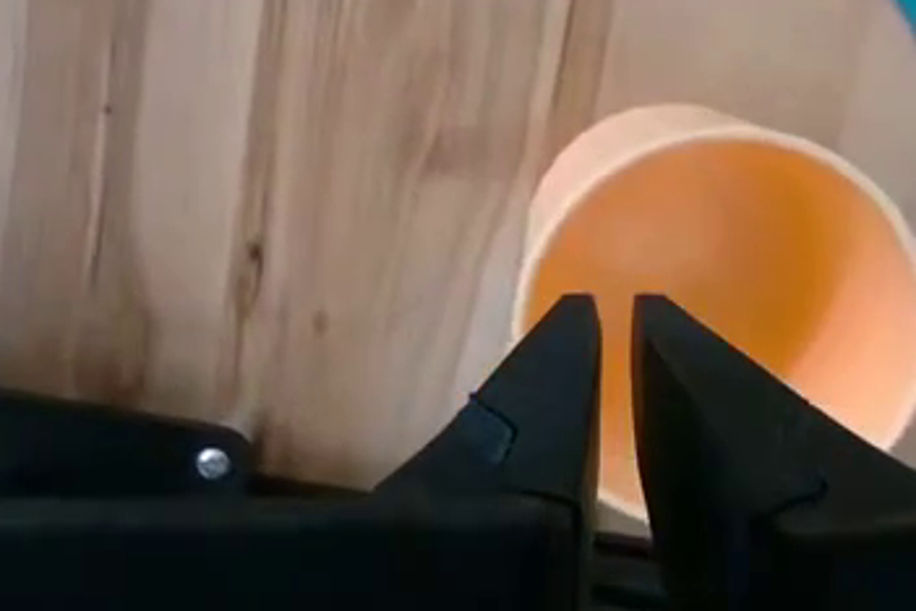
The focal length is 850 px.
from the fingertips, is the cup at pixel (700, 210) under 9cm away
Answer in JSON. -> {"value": false}
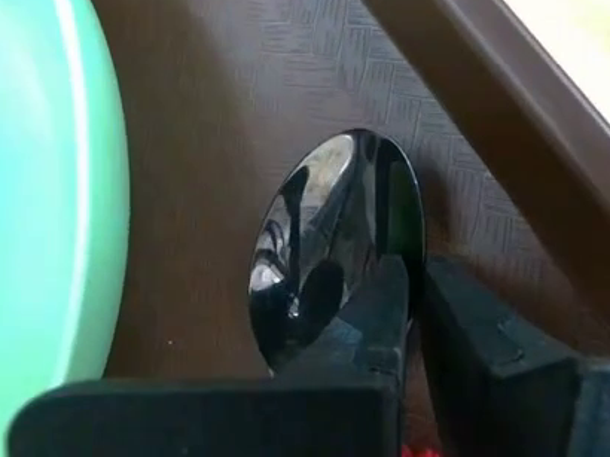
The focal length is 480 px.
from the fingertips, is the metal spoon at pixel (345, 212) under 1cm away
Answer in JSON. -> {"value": false}
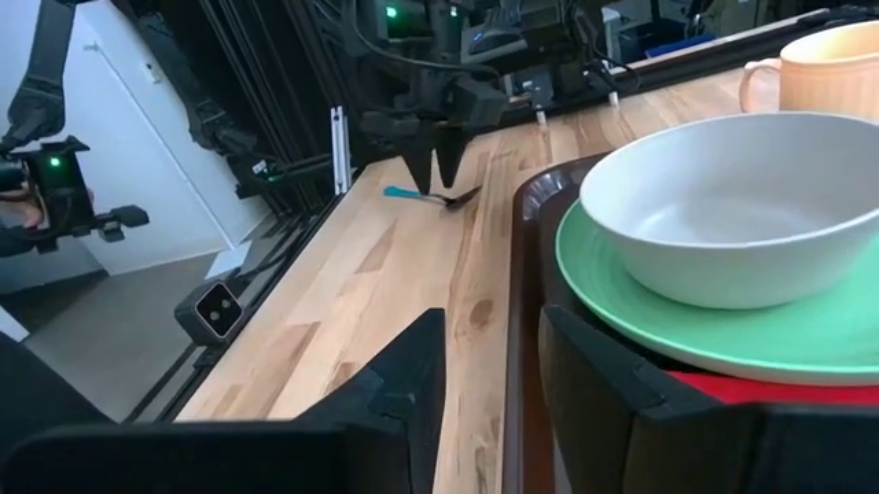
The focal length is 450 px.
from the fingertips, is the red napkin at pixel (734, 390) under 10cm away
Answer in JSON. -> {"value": false}
